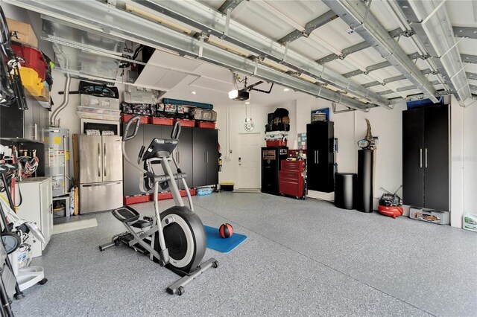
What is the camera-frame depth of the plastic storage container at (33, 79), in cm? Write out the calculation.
Edge pixels: (20, 66), (42, 96)
Physical span across the view ~ 43.4 cm
Span in the image = sqrt((42 - 20)**2 + (96 - 66)**2) = 37 px
Focal length ~ 200 px
Distance = focal length * physical span / span in the image = 200 * 43.4 / 37 = 234.6 cm
